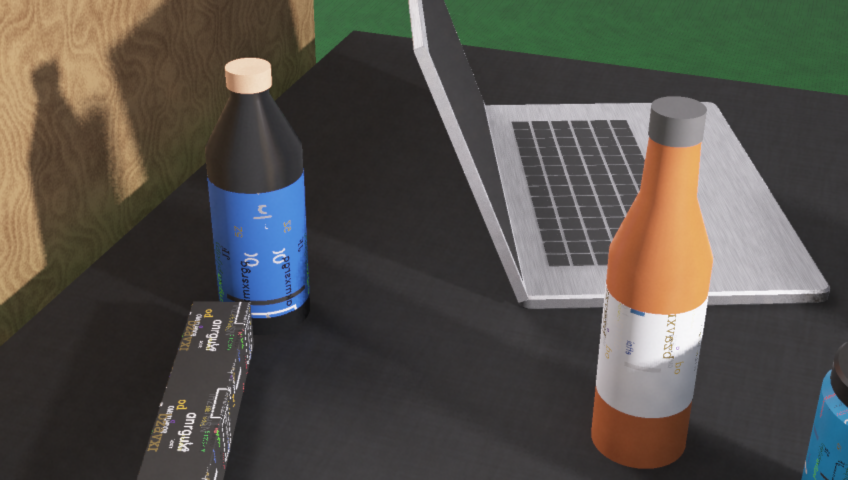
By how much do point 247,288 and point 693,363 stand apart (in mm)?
316

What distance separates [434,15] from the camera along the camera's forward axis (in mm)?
952

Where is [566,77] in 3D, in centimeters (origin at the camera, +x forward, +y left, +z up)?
(128.4, -15.2, 17.3)

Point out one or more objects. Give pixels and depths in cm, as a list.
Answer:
- bottle [258,203]: 81.5 cm

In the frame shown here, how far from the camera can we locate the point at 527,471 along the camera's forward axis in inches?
29.35

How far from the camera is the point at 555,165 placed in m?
1.079

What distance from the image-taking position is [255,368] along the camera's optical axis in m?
0.835

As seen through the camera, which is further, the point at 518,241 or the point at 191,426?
the point at 518,241

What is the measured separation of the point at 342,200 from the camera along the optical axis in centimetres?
104.6

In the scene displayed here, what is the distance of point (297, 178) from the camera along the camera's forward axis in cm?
82.8

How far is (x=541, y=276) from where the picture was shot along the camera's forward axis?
36.15 inches

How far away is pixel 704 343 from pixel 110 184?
0.530m

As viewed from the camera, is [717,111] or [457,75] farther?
[717,111]

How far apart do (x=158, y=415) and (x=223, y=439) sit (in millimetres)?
42

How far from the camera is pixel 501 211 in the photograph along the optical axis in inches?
36.38

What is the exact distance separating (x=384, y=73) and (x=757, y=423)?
64.0 cm

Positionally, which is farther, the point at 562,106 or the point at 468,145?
the point at 562,106

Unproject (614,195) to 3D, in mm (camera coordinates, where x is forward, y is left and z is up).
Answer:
(1029, -163, 38)
